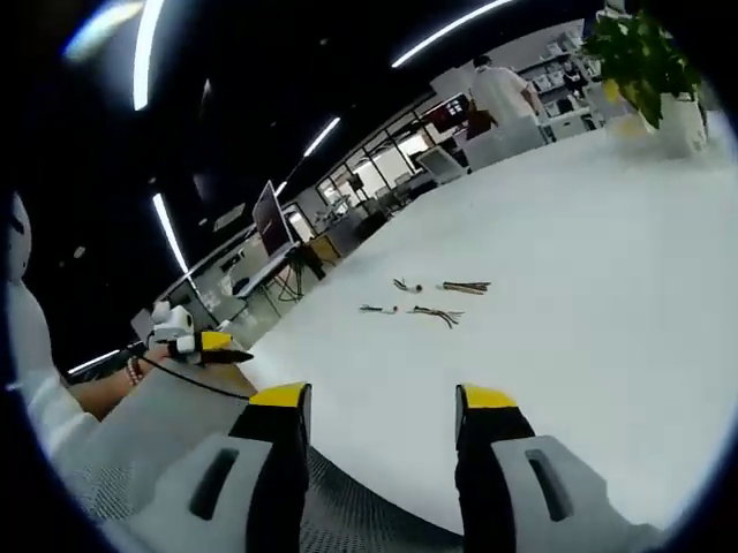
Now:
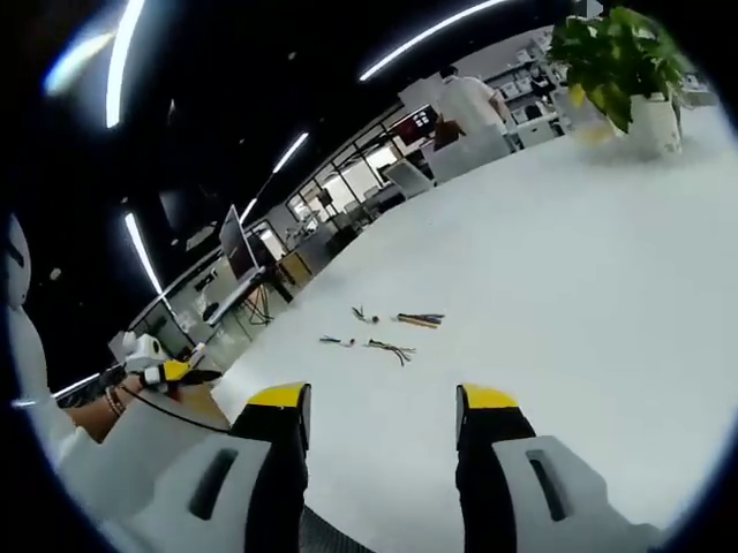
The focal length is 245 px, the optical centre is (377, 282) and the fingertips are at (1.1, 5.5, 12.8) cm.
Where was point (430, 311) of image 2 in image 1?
[475, 280]
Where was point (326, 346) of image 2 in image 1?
[366, 314]
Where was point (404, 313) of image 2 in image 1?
[449, 282]
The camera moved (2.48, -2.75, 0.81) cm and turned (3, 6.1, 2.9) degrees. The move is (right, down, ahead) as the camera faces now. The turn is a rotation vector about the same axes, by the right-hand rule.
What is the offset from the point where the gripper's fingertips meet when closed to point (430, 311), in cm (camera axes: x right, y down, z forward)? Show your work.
In image 1: (475, 280)
Lens distortion: too large to triangulate
Depth ≈ 29.4 cm
Right of the camera ≈ 6.5 cm
Down from the camera ≈ 3.6 cm
From the fingertips = (right, down, depth) - fingertips = (6.5, 3.6, 29.4) - (1.1, 5.5, 12.8) = (5.4, -1.9, 16.6) cm
Would closing now pinch that exact spot? no
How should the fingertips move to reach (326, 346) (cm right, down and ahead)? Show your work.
In image 1: (366, 314)
Lens distortion: too large to triangulate
Depth ≈ 37.6 cm
Right of the camera ≈ -8.0 cm
Down from the camera ≈ 10.2 cm
From the fingertips = (right, down, depth) - fingertips = (-8.0, 10.2, 37.6) - (1.1, 5.5, 12.8) = (-9.1, 4.7, 24.8) cm
Would closing now pinch that exact spot? no
